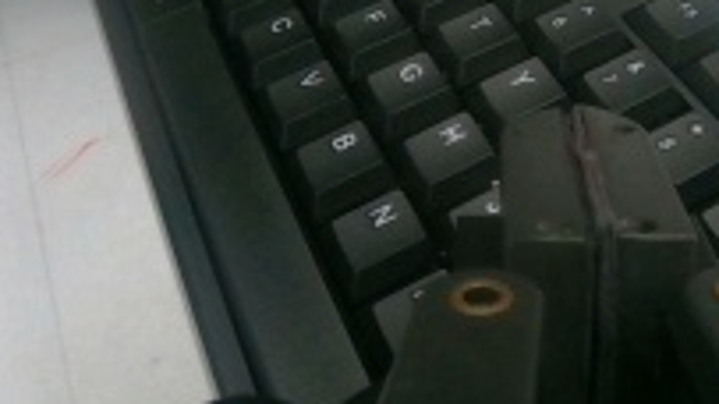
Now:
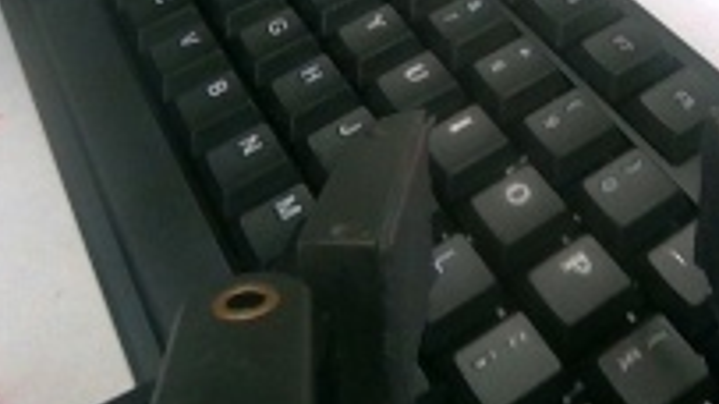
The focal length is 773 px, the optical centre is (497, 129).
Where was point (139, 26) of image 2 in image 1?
[255, 58]
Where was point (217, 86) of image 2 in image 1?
[344, 139]
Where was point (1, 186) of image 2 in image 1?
[95, 224]
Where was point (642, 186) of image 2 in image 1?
out of view
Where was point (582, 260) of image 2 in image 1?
out of view
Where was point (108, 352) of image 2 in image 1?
out of view
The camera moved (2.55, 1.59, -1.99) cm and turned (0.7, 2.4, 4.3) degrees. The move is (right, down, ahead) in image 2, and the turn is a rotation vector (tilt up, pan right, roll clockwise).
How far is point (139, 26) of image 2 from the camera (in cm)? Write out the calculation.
Match in image 1: (255, 58)
Lens distortion: small
Without the rotation = (255, 58) rotated by (-0.7, -2.4, -4.3) degrees = (215, 86)
Shift in x = 215 − 139 = 76 px
Pixels from centre = 215 − 497 = -282 px
Depth = (focal length × move right − pixels from centre × move ahead) ÷ shift = (773 × 2.55 − (-282) × (-1.99)) ÷ 76 = (1971.15 − 561.18) ÷ 76 = 1409.97 ÷ 76 = 18.6 cm
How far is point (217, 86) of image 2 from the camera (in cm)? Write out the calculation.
Match in image 1: (344, 139)
Lens distortion: small
Without the rotation = (344, 139) rotated by (-0.7, -2.4, -4.3) degrees = (312, 161)
Shift in x = 312 − 217 = 95 px
Pixels from centre = 312 − 497 = -185 px
Depth = (focal length × move right − pixels from centre × move ahead) ÷ shift = (773 × 2.55 − (-185) × (-1.99)) ÷ 95 = (1971.15 − 368.15) ÷ 95 = 1603 ÷ 95 = 16.9 cm
